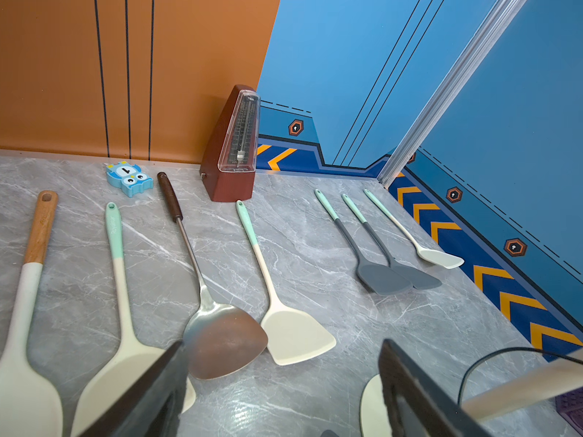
Query: The cream spatulas seen at 11,393 is how far from the spot at 439,339?
Result: Estimated: 0.593 meters.
Query: How much further from the lens than the cream spatulas seen at 11,393 is the spot at 180,200?
Result: About 0.248 meters.
Query: How far apart are the spot at 552,188 and the spot at 413,406 in real space, point to point?
Result: approx 0.796 meters
Query: How long would a straight line from the spot at 180,200 to the spot at 187,149 be?
Result: Estimated: 0.150 meters.
